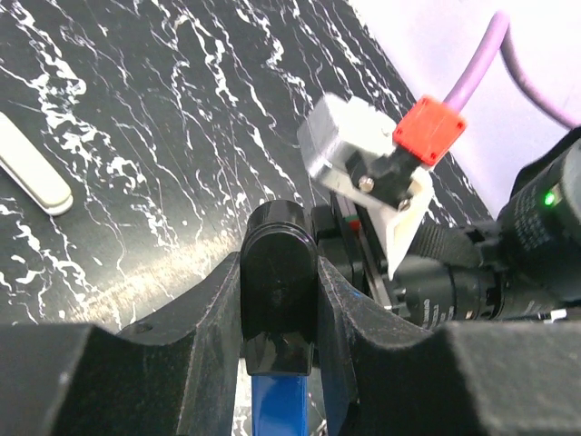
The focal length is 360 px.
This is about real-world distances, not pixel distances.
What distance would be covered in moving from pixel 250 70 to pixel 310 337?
1.655 ft

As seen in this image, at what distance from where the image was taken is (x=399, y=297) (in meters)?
0.16

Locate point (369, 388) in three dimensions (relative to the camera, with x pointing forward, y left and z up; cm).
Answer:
(6.1, -1.5, -2.9)

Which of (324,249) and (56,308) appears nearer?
(324,249)

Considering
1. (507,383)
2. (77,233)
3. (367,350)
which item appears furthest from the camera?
(77,233)

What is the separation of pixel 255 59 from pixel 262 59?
0.53 inches

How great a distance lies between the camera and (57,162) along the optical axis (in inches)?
15.21

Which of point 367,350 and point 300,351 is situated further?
point 300,351

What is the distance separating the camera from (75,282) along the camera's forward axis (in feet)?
1.17

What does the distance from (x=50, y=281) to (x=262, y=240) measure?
12.76 inches

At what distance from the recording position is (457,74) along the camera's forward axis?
2.193 feet

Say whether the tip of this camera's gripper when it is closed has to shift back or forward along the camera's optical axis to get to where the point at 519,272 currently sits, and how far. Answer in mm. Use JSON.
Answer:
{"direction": "forward", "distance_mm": 28}

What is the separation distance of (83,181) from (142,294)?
14.2 centimetres

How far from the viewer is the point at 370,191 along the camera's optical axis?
0.13 metres

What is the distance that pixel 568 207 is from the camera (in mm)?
133

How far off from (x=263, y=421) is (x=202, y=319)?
101 millimetres

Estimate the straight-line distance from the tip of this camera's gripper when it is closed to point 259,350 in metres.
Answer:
0.04

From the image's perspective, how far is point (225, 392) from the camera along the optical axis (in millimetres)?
102

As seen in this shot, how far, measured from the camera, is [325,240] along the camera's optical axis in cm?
17.7

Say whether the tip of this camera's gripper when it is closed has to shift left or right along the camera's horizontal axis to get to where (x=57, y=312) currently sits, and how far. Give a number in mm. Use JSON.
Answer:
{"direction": "left", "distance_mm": 218}

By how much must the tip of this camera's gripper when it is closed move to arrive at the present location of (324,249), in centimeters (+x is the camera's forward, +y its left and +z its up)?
(2.2, -2.1, 0.5)

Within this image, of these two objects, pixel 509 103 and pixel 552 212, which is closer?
pixel 552 212

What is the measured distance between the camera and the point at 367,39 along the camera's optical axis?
28.13 inches

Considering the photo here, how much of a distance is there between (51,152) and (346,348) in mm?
422

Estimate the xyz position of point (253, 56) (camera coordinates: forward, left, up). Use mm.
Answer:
(563, 48, 261)

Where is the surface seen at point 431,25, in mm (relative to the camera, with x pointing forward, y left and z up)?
(668, -281, 370)

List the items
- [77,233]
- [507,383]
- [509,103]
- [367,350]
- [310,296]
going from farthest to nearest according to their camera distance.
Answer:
[509,103] > [77,233] > [310,296] > [367,350] > [507,383]
